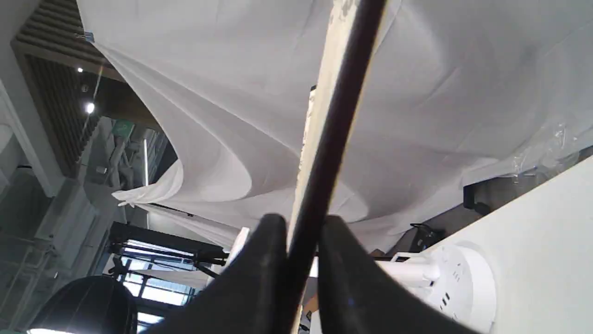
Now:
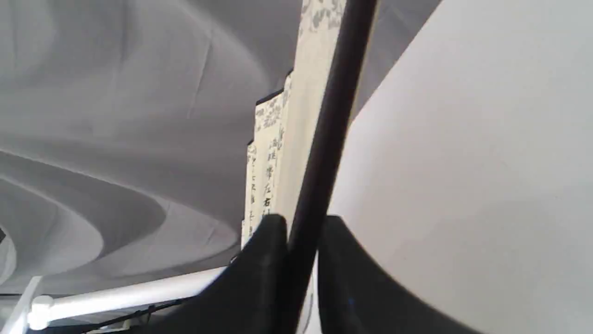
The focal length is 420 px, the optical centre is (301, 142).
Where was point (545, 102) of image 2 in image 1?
out of view
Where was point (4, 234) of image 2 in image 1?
[177, 158]
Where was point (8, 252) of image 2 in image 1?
[176, 173]
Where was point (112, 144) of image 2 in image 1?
[278, 101]
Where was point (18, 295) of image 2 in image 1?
[175, 210]
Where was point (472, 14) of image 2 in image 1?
out of view
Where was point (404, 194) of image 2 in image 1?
out of view
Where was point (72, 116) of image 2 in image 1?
[252, 70]
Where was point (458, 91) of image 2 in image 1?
out of view
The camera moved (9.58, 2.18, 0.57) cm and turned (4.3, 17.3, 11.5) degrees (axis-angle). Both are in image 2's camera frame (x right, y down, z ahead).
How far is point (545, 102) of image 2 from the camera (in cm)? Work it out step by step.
In image 1: out of view, so can't triangulate
Depth by eye ≈ 28.2 cm
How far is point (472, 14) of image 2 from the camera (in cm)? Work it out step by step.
In image 1: out of view, so can't triangulate
Depth by eye ≈ 35.5 cm
